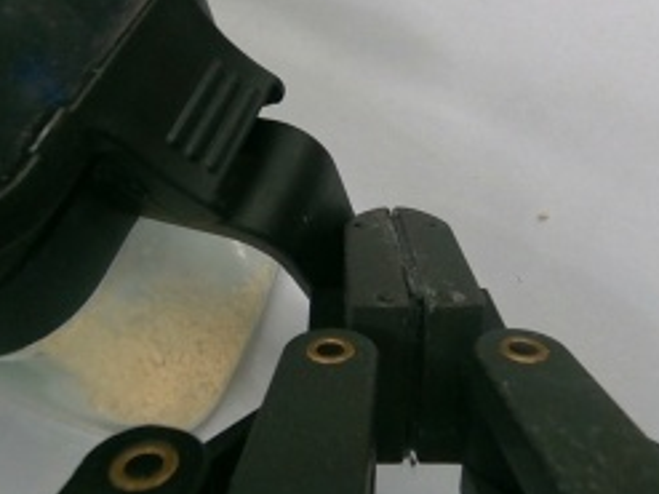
Checking: how far is point (582, 169) from my camera right now in inches? Round it. 6
Checking: how far is point (241, 28) from my camera right now in inches? Round it. 8
Checking: how far is point (457, 431) from my camera right now in inches? Round it. 3
